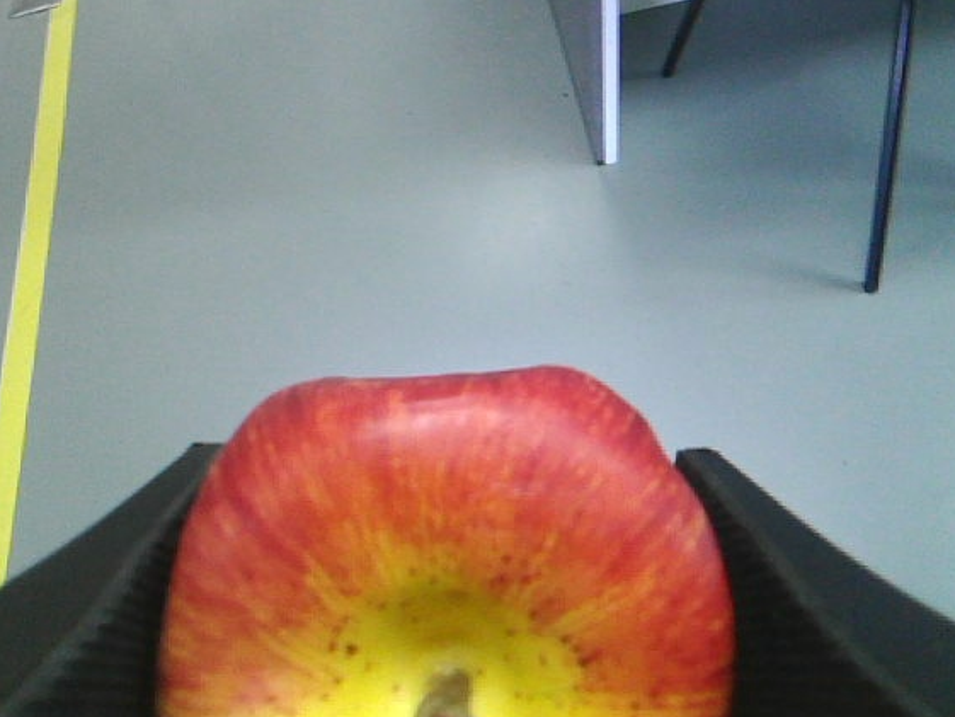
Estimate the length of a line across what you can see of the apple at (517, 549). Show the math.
True size ≈ 6.4 cm
Endpoints: (179, 549), (717, 549)
Size in the image = 717 - 179 = 538 px
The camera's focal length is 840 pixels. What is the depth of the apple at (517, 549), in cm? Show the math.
Depth = focal length * true size / size in the image = 840 * 6.4 / 538 = 10.0 cm
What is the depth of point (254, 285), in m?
1.413
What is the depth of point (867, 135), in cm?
135.8
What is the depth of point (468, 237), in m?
1.387
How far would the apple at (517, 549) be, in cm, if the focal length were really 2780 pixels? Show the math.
Depth = focal length * true size / size in the image = 2780 * 6.4 / 538 = 33.1 cm
